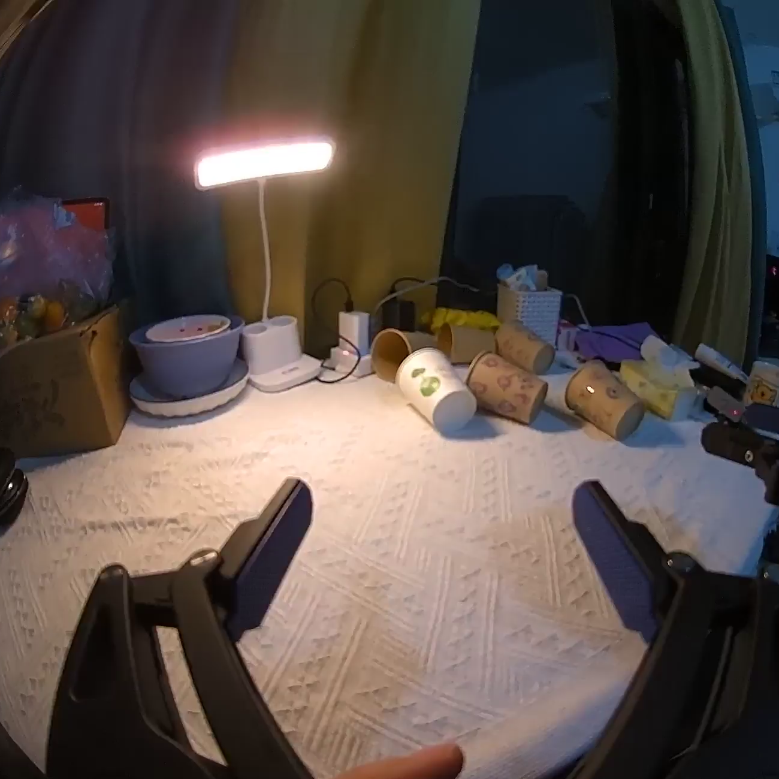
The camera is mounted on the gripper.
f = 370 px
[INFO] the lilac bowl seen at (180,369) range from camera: 35.1 cm
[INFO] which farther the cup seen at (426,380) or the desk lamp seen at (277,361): The desk lamp
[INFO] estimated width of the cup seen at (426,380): 5.7 cm
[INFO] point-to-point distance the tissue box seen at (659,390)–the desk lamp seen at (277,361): 53.6 cm
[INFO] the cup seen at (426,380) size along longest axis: 10.4 cm
